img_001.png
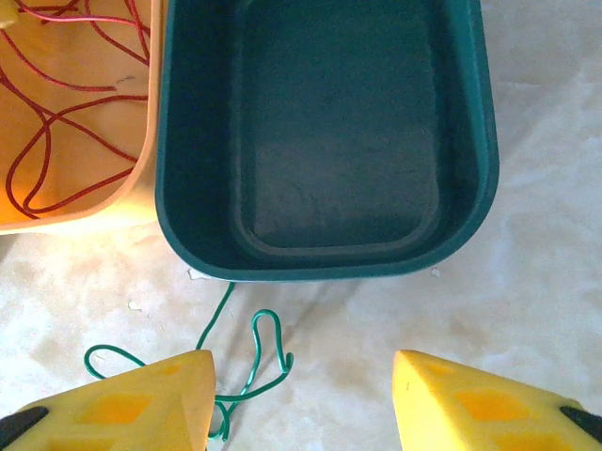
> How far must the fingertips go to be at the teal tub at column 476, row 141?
5.1 inches
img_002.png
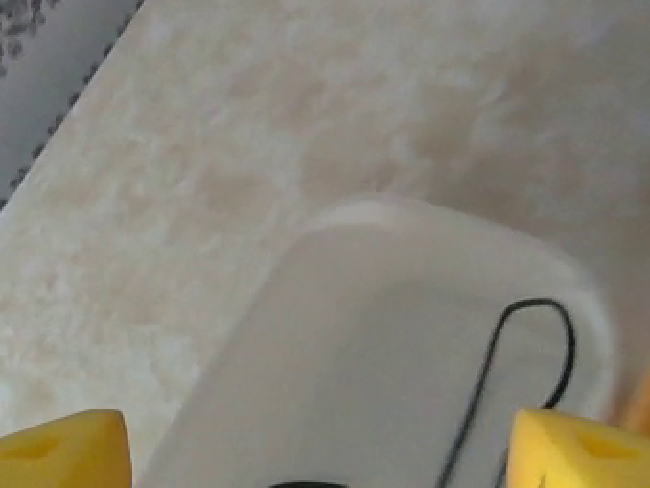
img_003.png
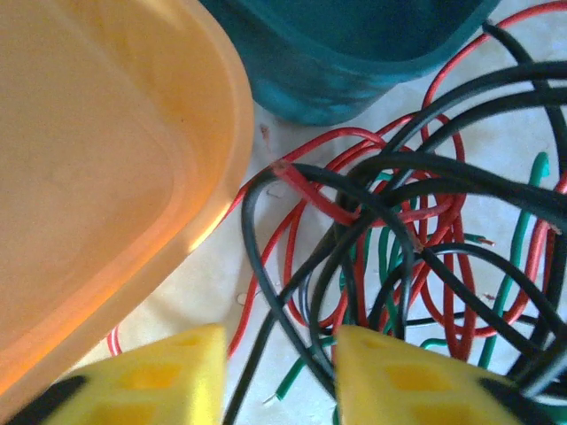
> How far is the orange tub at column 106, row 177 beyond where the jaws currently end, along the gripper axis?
2.6 inches
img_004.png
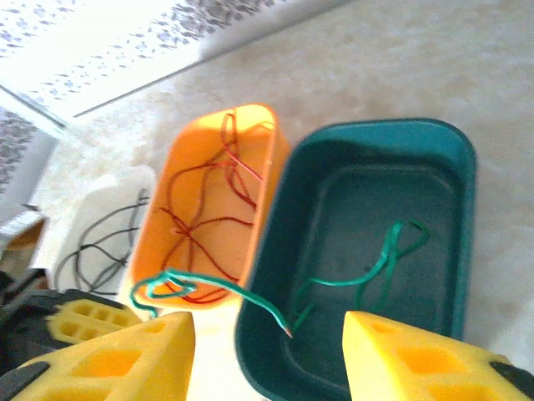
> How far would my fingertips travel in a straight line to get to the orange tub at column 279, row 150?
11.0 inches
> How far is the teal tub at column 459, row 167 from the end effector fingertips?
9.8 inches
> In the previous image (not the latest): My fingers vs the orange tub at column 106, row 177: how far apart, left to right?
left 2.9 inches
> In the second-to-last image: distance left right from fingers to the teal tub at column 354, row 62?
right 0.9 inches
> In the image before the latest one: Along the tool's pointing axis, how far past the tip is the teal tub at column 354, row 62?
2.0 inches
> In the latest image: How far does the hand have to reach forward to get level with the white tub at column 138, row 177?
14.8 inches
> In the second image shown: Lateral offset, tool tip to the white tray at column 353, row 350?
right 0.8 inches
